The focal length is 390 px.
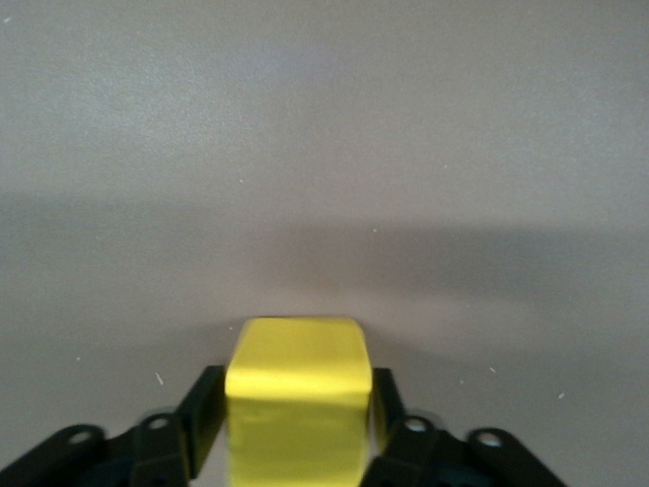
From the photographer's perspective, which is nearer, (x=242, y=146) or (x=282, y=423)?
(x=282, y=423)

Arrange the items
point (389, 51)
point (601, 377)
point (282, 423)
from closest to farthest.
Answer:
point (282, 423)
point (389, 51)
point (601, 377)

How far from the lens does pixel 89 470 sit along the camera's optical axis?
10.0 cm

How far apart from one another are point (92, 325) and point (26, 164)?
0.247 ft

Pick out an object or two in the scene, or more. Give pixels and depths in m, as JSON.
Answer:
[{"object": "yellow block", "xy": [296, 401], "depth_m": 0.137}]

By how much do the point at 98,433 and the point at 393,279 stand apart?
0.396 ft

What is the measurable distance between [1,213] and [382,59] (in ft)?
0.581

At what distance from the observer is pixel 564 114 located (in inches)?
6.41

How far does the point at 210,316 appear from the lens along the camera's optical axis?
17.8 centimetres

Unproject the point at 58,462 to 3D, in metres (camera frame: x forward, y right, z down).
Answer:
(0.097, -0.067, 0.054)

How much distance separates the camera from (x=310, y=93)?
16.2 cm

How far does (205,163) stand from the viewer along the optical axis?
0.167 metres

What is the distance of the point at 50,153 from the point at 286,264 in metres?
0.111

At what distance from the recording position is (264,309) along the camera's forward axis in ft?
0.583

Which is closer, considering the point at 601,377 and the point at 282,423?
the point at 282,423

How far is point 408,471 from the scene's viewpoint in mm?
88

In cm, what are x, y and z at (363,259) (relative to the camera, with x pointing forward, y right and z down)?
(17.3, 1.6, 0.6)

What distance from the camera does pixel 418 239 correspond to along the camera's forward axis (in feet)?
0.564
